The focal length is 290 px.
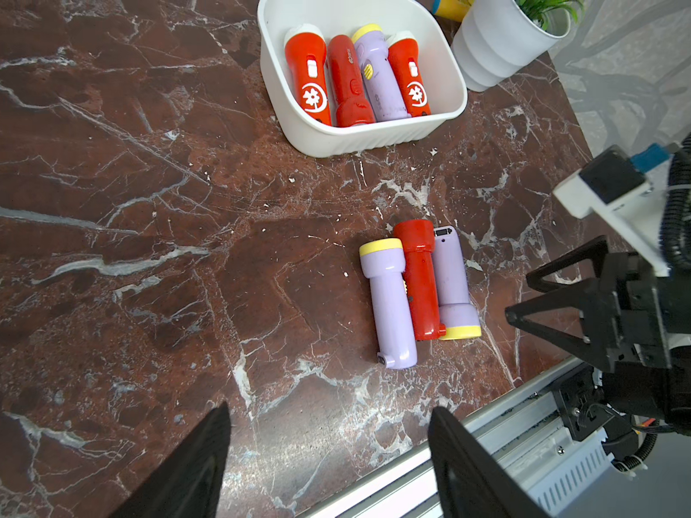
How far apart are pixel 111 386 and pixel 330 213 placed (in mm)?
244

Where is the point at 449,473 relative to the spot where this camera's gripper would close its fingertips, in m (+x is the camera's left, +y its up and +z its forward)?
(-0.034, -0.005, -0.013)

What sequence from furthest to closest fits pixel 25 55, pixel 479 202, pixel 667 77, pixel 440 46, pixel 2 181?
pixel 667 77
pixel 479 202
pixel 440 46
pixel 25 55
pixel 2 181

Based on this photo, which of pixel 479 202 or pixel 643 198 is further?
pixel 479 202

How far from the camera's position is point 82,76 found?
9.96 inches

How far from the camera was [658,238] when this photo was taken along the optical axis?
214 mm

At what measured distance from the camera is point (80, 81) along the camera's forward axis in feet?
0.826

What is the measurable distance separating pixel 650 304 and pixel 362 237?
0.767ft

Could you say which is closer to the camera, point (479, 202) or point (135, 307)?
point (135, 307)

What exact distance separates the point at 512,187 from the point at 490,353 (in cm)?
25.2

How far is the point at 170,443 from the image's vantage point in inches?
8.66

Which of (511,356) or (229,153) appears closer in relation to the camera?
(229,153)

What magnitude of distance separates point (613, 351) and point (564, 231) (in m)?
0.333

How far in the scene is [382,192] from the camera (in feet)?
1.201

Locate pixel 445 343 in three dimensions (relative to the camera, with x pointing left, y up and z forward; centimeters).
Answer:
(-11.6, -9.3, 35.0)

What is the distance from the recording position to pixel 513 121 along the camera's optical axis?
520mm

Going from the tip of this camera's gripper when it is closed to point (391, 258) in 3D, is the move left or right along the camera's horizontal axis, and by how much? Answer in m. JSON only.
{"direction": "right", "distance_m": 0.051}

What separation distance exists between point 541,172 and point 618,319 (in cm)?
36.5

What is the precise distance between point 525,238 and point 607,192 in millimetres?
244

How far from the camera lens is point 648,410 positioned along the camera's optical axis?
0.380m

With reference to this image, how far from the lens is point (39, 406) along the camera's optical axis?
19.3cm

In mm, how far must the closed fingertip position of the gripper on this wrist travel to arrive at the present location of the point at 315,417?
197

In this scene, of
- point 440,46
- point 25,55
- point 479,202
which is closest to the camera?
point 25,55

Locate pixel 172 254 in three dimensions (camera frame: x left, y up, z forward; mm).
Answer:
(156, 4, 251)

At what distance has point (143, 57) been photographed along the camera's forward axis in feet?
0.921

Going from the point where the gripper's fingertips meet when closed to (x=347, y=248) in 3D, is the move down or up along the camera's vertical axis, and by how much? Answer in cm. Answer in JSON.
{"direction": "up", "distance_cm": 6.1}

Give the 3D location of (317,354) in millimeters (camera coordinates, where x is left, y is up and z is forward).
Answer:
(29, -88, 284)
